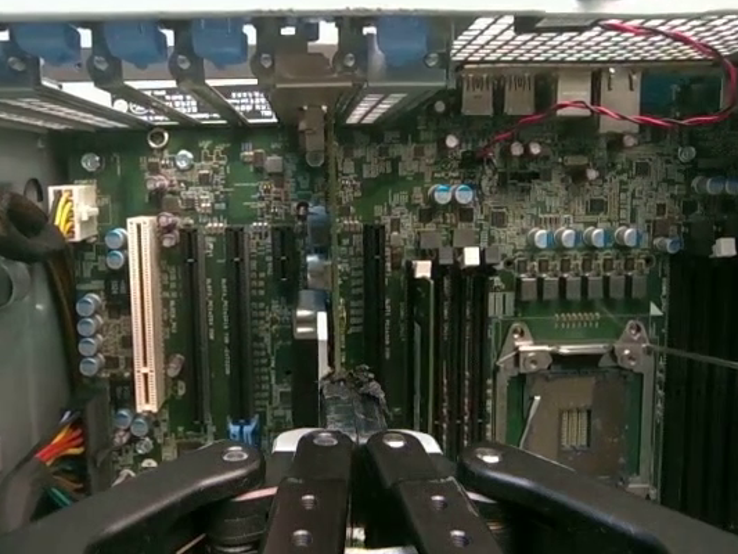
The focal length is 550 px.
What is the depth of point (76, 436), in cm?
22.7
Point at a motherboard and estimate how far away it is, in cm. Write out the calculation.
Position in the image: (488, 284)
Edges: (78, 266), (667, 291)
Apparent size = sqrt((667 - 78)**2 + (291 - 266)**2) = 590 px
Real size ~ 27.3 cm
Distance = focal length * real size / apparent size = 550 * 27.3 / 590 = 25.4 cm
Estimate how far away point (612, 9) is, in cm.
9.6
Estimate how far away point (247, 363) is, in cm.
24.7
